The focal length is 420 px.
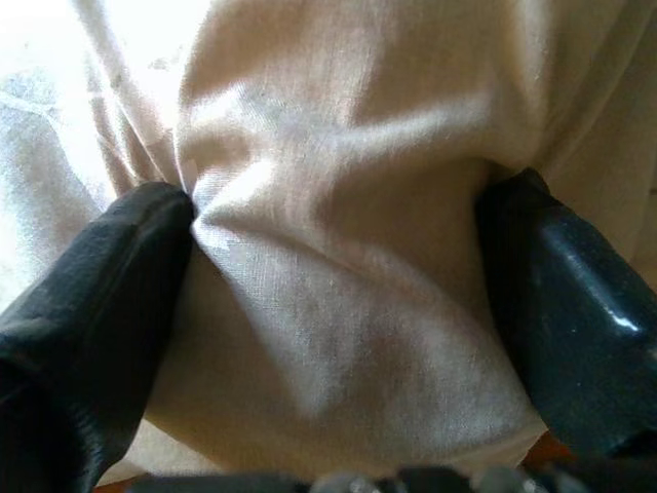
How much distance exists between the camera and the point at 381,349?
74 mm

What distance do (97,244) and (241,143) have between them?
0.028m

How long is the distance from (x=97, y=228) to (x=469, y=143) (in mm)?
62

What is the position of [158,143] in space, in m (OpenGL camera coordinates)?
(-0.035, 0.021, -0.086)

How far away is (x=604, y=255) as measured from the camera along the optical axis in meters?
0.062

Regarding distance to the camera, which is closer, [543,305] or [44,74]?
[543,305]

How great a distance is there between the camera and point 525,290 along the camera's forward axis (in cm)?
7.3

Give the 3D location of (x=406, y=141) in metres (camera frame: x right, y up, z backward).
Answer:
(0.012, 0.016, -0.064)

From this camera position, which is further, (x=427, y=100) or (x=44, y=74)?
(x=44, y=74)

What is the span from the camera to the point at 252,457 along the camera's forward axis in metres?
0.079

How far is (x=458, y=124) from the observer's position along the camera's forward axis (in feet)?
0.213

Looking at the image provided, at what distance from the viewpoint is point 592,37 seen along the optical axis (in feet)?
0.235

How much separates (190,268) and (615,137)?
0.096 metres

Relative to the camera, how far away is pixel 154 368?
0.075 meters

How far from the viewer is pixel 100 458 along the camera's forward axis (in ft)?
0.201

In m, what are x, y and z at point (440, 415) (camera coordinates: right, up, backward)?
(0.021, -0.032, -0.076)

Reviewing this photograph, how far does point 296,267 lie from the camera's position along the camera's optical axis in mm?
73

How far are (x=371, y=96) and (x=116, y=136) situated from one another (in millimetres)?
58

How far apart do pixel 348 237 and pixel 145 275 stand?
34 mm

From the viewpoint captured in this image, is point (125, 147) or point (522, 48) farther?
point (125, 147)

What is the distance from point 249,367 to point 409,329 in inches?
1.19
